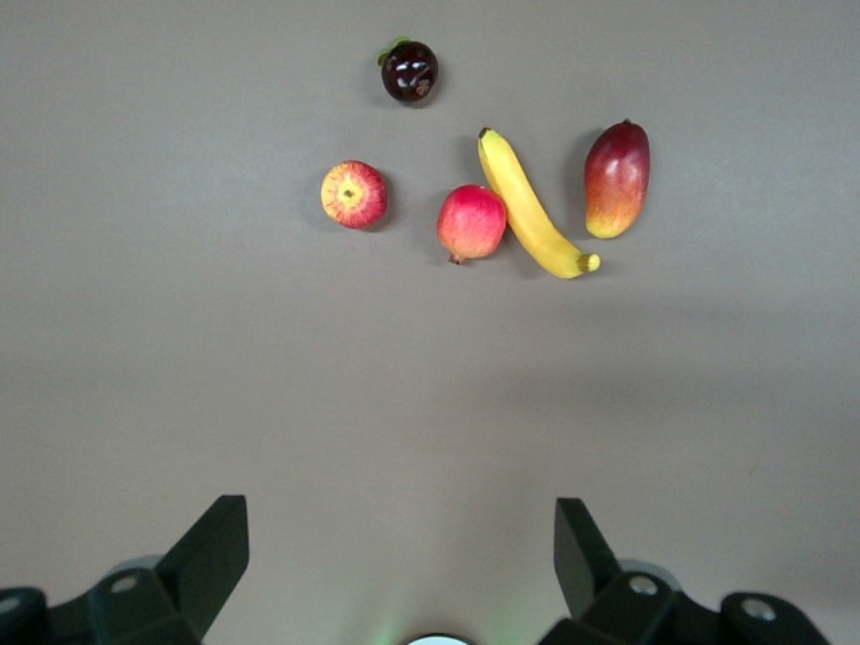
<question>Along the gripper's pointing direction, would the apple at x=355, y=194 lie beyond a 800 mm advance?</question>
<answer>No.</answer>
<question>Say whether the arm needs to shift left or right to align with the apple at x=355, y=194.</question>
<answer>left</answer>
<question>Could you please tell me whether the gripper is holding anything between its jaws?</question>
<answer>No, the gripper's jaws are open and empty.</answer>
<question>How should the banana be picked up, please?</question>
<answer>Gently, across its middle.</answer>
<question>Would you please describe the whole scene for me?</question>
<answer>Several pieces of fruit or fruit-like items lie spread out on a plain grey surface, including a curved yellow banana, rounded red items and a dark, shiny round one with a bit of green. Two black gripper fingers reach in from the bottom corners of the view.</answer>
